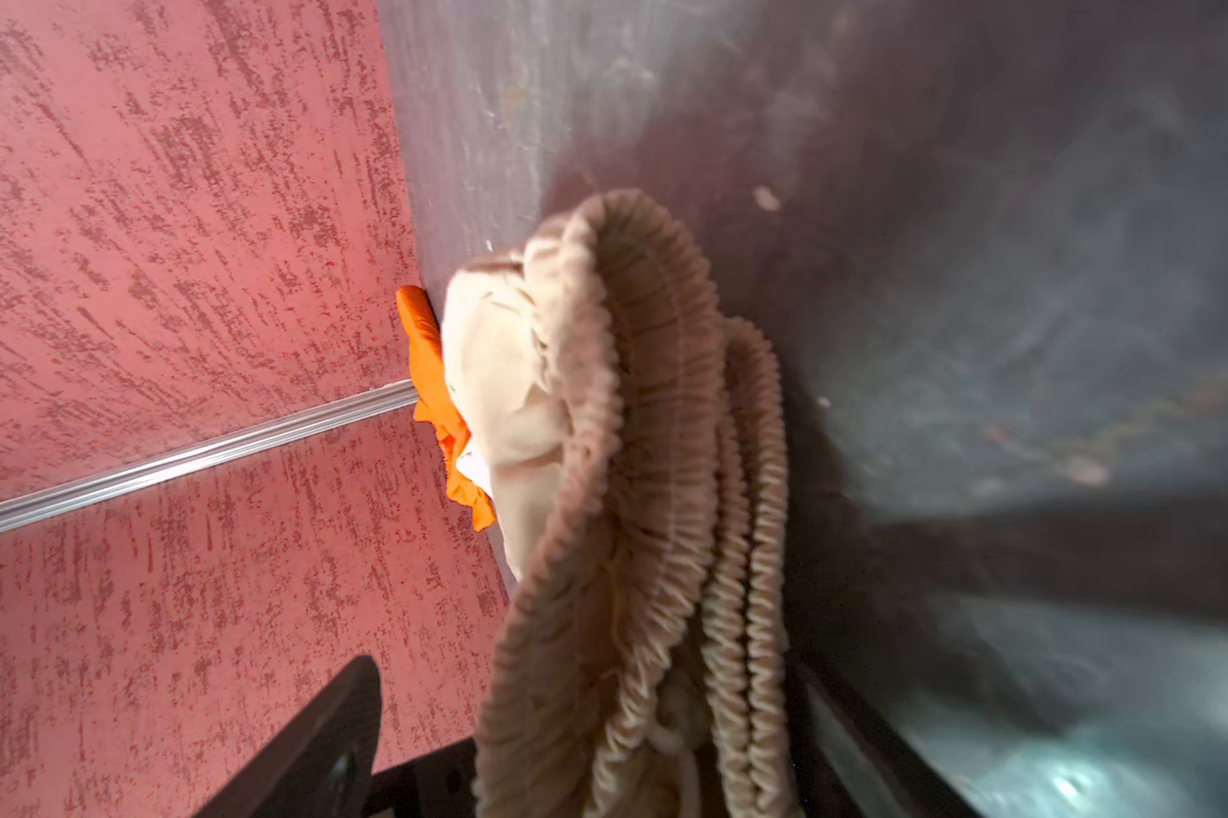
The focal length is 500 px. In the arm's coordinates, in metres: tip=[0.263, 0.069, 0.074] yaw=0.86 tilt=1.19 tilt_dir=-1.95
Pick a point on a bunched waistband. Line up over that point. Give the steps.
Bunched waistband: pixel (641, 430)
Going straight down, the gripper lands at: (619, 659)
Offset right in the picture ~ -0.025 m, ignoring height (the point only appears right of the landing spot because of the viewpoint)
Offset up in the picture ~ 0.032 m
Picture right, in the arm's axes = (cos(yaw), sin(yaw)) = (cos(0.86), sin(0.86)) = (0.652, 0.758)
Picture up, in the arm's axes = (-sin(yaw), cos(yaw)) = (-0.758, 0.652)
Move = offset right * picture right + offset up * picture up = -0.025 * (0.652, 0.758) + 0.032 * (-0.758, 0.652) = (-0.041, 0.002) m
Target = tip + move = (0.263, 0.069) + (-0.041, 0.002) = (0.222, 0.071) m
Length of the move = sqrt((-0.041)**2 + 0.002**2) = 0.041 m
Lined up before the move (within 0.02 m)? 0.041 >= 0.02, so no
